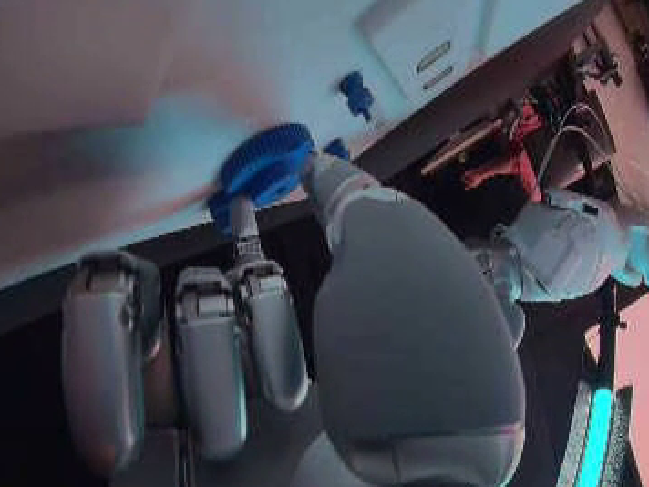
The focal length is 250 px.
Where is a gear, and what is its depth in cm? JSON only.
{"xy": [263, 159], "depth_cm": 12.5}
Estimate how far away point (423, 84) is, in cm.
14.7
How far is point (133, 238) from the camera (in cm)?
13.7
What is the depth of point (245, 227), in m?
0.138
